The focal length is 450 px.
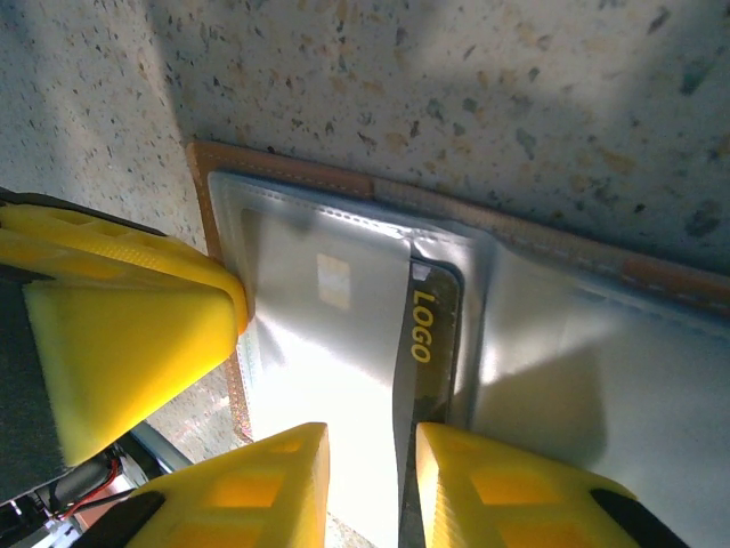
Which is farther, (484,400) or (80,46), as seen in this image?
(80,46)

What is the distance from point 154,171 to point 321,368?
0.269 feet

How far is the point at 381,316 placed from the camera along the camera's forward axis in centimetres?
8.7

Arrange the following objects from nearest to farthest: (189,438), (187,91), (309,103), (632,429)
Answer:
(632,429) → (309,103) → (187,91) → (189,438)

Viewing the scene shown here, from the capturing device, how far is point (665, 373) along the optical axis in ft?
0.19

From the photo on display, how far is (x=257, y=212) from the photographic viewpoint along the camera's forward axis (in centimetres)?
10.0

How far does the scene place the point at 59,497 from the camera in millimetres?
355

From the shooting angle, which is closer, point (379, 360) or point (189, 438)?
point (379, 360)

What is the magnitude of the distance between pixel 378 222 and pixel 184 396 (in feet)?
0.59

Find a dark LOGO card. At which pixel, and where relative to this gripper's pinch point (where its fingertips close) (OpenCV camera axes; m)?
(424, 331), offset (0.009, -0.025, -0.012)

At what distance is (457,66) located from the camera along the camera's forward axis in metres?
0.06

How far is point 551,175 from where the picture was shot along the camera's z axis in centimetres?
6.2

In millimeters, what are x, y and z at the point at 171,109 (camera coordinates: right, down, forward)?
(-51, -44, 116)

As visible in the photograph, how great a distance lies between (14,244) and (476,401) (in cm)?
9.2

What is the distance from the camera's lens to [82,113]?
0.504 ft

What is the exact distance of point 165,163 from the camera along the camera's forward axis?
0.428ft

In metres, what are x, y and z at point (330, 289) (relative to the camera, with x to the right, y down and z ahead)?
(-0.008, 0.002, 0.094)

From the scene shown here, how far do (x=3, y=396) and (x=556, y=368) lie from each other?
0.297 ft
